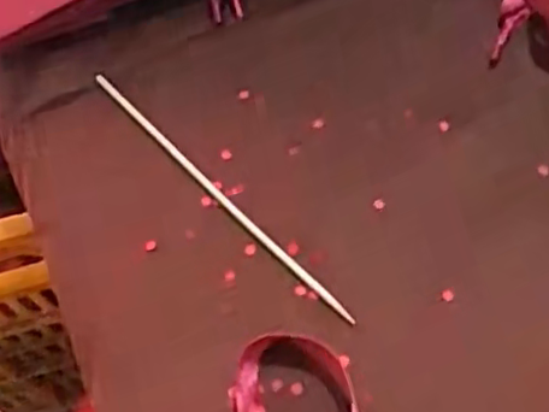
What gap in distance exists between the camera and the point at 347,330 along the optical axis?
346 mm

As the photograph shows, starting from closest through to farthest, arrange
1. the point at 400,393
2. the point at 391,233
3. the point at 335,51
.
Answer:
the point at 400,393 < the point at 391,233 < the point at 335,51

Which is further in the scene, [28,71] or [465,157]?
[28,71]

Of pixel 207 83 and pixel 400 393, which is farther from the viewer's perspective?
pixel 207 83

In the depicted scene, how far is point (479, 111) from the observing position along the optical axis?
39.4cm

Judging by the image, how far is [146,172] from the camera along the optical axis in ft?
1.30

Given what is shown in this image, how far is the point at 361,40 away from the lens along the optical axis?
41.8 centimetres

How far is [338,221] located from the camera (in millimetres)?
372

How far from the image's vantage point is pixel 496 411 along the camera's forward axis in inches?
12.77

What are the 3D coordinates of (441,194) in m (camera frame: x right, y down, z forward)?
(0.083, -0.006, 0.374)

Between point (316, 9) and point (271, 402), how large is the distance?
0.727 feet

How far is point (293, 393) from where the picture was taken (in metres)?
0.34

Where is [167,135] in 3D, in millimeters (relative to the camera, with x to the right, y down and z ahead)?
(-57, -38, 411)

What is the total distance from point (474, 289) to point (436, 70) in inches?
4.90

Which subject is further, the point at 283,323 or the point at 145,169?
the point at 145,169

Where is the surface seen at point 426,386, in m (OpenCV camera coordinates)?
(0.067, 0.079, 0.332)

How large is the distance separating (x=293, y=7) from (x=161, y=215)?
14.4 cm

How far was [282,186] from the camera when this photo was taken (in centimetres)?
38.5

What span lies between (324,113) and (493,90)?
9.0cm

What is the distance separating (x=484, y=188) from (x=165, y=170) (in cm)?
16.3

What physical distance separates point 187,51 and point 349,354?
0.642 ft

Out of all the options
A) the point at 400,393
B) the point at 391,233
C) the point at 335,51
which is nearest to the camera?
the point at 400,393

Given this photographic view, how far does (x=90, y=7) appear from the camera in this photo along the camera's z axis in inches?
16.80
